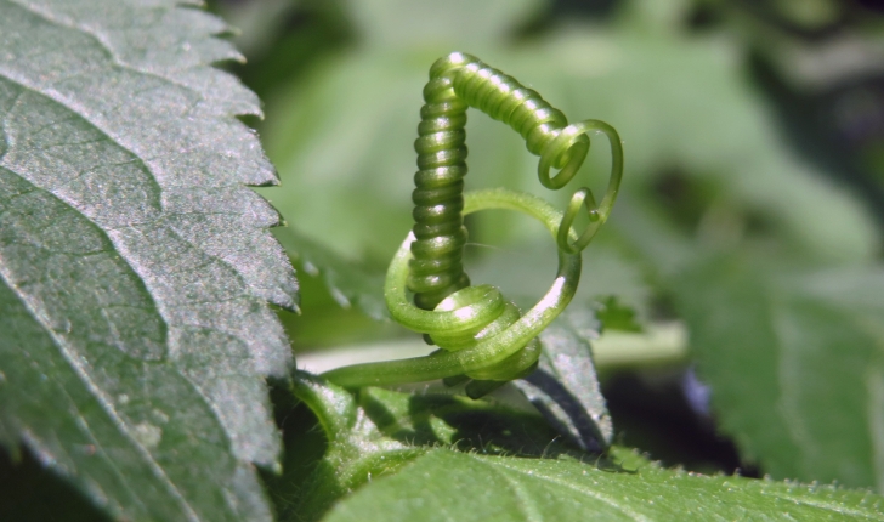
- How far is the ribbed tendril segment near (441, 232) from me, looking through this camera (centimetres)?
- approximately 10.2cm
